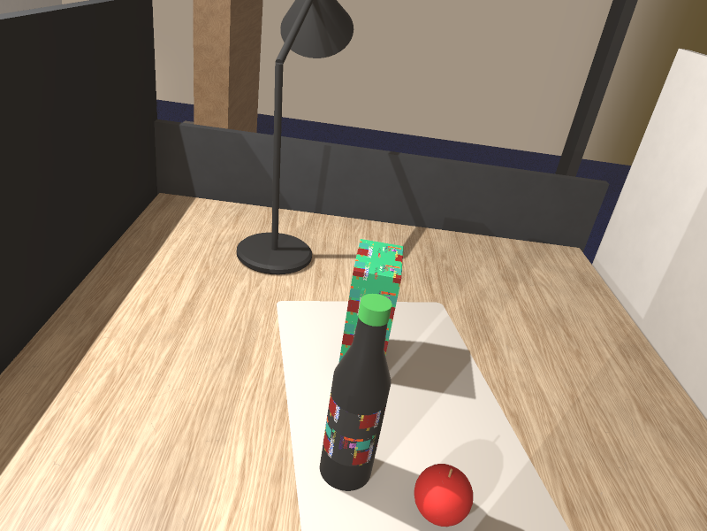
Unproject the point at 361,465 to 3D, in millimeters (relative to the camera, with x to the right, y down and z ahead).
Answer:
(8, 215, 588)

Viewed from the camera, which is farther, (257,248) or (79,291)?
(257,248)

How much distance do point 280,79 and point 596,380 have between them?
66.2 centimetres

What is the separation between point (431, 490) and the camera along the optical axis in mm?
560

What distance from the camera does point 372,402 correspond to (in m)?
0.542

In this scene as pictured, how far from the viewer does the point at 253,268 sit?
97.5 cm

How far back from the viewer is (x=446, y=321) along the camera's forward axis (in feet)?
3.024

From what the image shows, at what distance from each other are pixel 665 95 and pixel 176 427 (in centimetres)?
108.4

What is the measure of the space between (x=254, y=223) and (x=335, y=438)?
0.659m

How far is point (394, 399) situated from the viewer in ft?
2.429

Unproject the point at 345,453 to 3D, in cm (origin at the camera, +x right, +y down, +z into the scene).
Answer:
(-0.9, 19.8, 57.6)

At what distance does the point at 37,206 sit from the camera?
2.394 feet

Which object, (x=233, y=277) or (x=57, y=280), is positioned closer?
(x=57, y=280)

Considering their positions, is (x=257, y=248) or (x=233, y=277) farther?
(x=257, y=248)

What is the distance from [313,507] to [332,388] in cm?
13.4

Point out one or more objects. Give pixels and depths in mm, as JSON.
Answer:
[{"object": "bottle", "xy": [358, 400], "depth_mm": 538}]

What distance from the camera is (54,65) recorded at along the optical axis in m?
0.727

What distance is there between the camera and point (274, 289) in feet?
3.071
